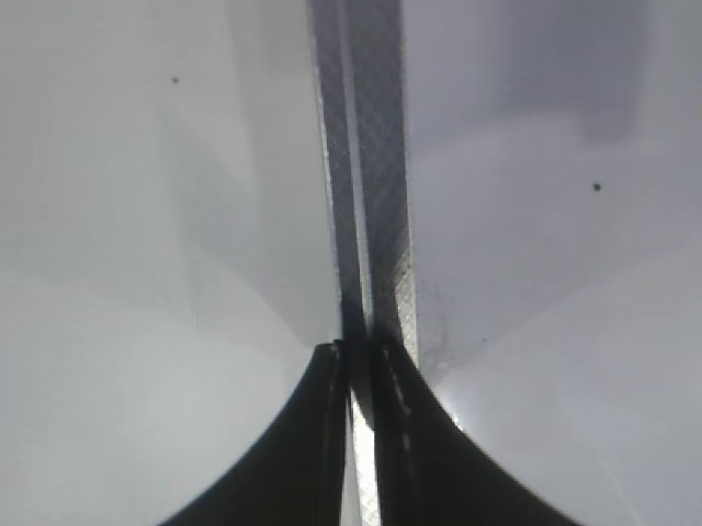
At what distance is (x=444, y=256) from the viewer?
134mm

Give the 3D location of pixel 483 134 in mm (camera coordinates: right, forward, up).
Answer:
(31, 125, 26)

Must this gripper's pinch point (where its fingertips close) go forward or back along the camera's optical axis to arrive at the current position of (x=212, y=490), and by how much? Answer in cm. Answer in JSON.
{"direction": "back", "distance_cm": 5.3}

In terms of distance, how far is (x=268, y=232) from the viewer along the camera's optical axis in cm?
13.9

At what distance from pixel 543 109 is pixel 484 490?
0.286ft

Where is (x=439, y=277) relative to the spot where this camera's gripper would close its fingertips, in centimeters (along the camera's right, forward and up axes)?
(2.0, 1.5, 2.4)

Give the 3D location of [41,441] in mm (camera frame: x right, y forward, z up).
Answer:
(-93, 164, -59)

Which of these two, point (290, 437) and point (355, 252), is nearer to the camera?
point (290, 437)

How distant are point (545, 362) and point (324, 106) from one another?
9.1cm

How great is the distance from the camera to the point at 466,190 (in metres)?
0.13

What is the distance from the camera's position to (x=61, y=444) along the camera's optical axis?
0.540 feet

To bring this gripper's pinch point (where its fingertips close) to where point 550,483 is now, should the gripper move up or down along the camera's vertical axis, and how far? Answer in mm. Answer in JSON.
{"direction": "down", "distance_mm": 41}

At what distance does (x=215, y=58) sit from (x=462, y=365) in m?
0.10

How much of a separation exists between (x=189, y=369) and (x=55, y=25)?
0.307 feet

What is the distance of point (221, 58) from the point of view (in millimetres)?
123

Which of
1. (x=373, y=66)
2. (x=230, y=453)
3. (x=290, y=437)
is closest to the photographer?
(x=290, y=437)

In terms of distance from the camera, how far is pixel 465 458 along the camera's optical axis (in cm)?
7.6

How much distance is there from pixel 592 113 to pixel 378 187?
52mm

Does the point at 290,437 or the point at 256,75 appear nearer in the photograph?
the point at 290,437

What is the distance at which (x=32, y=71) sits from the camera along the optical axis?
125mm

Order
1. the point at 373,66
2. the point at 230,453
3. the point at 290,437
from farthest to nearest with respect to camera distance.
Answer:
1. the point at 230,453
2. the point at 373,66
3. the point at 290,437

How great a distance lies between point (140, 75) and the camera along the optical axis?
12.5 cm

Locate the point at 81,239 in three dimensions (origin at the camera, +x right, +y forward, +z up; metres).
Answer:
(-0.070, 0.140, 0.001)

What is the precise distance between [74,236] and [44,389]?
50mm

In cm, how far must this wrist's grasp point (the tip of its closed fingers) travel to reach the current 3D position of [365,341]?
1.5

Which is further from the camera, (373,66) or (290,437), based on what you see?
(373,66)

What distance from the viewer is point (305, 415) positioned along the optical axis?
88mm
